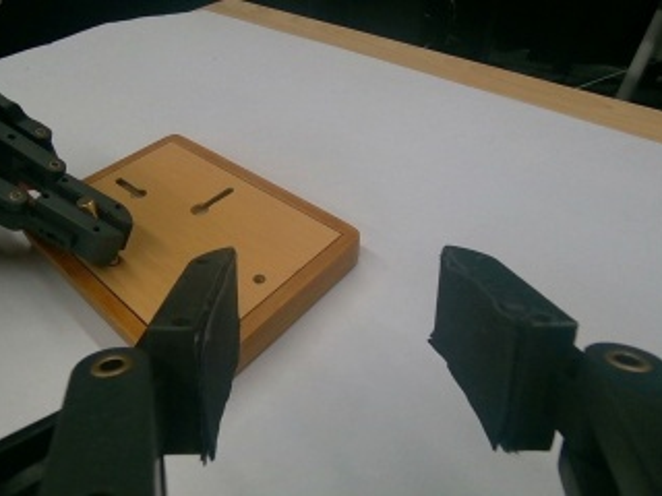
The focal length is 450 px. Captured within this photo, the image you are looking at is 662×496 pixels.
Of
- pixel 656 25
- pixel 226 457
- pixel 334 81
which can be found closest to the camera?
pixel 226 457

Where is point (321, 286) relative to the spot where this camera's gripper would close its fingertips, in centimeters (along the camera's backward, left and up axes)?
(-11.7, 0.6, -1.3)

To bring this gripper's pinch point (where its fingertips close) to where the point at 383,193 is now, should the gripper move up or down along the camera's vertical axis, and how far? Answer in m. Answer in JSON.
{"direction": "up", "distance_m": 0.042}

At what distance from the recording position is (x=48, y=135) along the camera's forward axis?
0.707 ft

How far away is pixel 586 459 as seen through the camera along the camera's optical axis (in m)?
0.065

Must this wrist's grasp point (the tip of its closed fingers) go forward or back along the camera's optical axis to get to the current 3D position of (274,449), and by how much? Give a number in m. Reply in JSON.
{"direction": "forward", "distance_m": 0.068}

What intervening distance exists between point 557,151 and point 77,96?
409 mm

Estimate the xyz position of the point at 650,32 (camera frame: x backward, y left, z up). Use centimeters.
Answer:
(-130.1, -88.0, 59.9)

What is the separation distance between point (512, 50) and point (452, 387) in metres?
1.957

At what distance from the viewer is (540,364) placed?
0.071 m

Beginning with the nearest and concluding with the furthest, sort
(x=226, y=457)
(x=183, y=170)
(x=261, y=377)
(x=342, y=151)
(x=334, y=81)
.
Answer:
1. (x=226, y=457)
2. (x=261, y=377)
3. (x=183, y=170)
4. (x=342, y=151)
5. (x=334, y=81)

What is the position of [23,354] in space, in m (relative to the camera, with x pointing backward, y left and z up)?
(-0.210, 0.151, -0.053)

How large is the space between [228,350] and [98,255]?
6.00 inches

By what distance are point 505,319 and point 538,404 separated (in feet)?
0.047

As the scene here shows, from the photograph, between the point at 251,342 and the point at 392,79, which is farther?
the point at 392,79

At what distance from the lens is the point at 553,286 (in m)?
0.241

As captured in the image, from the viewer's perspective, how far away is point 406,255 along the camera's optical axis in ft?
0.846

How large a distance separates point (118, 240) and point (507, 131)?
0.287m

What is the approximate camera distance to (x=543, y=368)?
0.071 metres

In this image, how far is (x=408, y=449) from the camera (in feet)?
0.595

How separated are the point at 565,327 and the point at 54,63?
549 millimetres

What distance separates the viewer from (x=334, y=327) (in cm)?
22.3

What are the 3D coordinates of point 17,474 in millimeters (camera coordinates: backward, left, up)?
(-58, 42, -31)

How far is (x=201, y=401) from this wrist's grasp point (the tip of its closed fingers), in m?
0.052

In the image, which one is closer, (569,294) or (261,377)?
(261,377)

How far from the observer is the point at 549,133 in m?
0.347

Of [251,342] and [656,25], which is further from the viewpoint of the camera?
[656,25]
